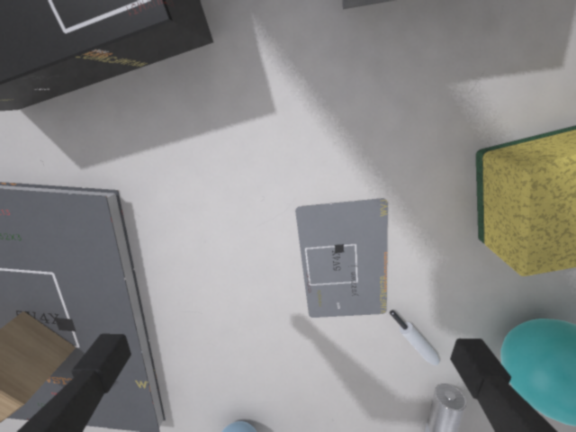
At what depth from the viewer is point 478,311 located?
0.192 m

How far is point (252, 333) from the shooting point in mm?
213

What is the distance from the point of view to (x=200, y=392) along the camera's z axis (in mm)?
245

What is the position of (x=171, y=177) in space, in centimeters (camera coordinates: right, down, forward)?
(-6.9, -2.3, 16.7)

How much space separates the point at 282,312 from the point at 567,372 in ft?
0.529

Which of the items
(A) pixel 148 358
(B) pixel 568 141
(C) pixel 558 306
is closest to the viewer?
(B) pixel 568 141

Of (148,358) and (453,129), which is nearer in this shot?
(453,129)

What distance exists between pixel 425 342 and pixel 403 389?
0.060 meters

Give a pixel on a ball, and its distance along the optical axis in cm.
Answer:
(544, 366), 15.5 cm

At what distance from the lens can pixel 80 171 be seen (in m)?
0.169

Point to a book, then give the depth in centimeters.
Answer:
(77, 292), 19.2 centimeters

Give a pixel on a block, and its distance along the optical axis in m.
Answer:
(27,360), 0.187 m

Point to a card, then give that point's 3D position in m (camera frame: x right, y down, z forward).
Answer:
(345,256), at (0.036, 0.026, 0.180)

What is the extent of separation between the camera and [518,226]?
12.8cm

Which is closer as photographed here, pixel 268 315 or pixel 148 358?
pixel 268 315

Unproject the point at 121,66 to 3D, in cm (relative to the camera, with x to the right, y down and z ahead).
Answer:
(-7.7, -6.9, 13.0)

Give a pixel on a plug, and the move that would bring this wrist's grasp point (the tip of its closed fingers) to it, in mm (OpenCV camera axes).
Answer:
(416,339), offset (87, 40, 98)

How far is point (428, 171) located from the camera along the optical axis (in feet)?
0.511

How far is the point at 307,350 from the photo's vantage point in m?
0.216

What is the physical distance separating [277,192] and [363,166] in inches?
1.99

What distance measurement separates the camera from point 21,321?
19.6cm

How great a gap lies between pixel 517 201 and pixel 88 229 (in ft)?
0.745
